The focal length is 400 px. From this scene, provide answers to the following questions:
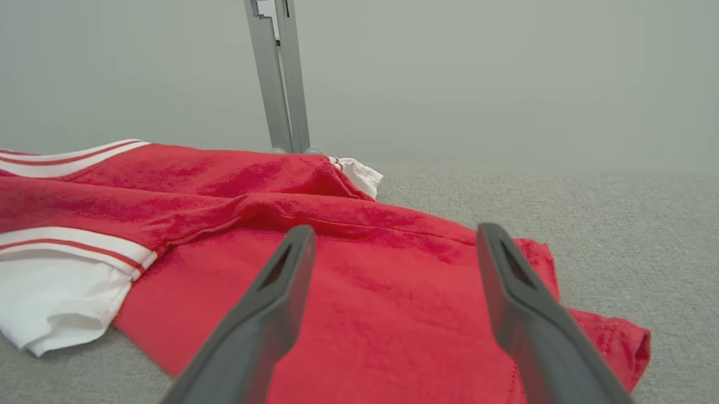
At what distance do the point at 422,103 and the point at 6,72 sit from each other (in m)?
0.765

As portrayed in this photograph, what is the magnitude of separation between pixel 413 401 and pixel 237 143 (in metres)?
0.682

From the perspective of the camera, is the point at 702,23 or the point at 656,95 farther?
the point at 656,95

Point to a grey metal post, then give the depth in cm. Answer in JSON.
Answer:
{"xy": [270, 36], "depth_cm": 67.0}

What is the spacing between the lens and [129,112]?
76.7 centimetres

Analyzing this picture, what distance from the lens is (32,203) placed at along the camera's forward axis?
0.932 ft

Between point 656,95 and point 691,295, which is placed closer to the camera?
point 691,295

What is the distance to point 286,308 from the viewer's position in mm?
86

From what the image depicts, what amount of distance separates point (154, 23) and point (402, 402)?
72.4 cm

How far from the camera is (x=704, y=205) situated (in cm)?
33.1

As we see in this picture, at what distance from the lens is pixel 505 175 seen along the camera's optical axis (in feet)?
1.247

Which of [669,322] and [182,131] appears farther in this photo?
[182,131]

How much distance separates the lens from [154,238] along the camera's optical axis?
0.879 ft

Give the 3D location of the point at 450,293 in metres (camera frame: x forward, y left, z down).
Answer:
(0.232, -0.054, 0.054)

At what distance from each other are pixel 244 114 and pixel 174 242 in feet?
1.698

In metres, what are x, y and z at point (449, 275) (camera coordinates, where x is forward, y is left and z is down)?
(0.244, -0.056, 0.046)

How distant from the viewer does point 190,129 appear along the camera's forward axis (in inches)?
30.39

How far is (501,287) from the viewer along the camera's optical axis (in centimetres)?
8.3

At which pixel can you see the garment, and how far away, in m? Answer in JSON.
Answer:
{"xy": [389, 304], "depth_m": 0.227}
